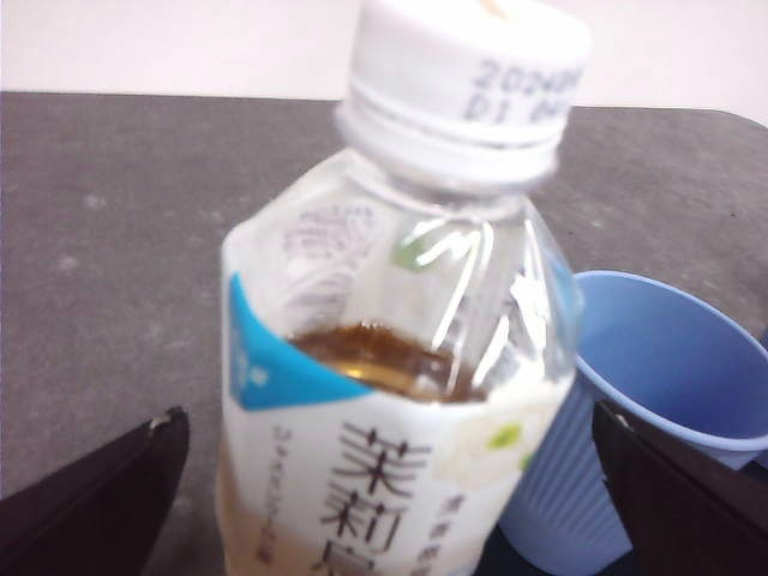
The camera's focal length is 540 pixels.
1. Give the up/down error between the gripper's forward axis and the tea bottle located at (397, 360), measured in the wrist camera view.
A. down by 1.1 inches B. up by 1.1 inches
B
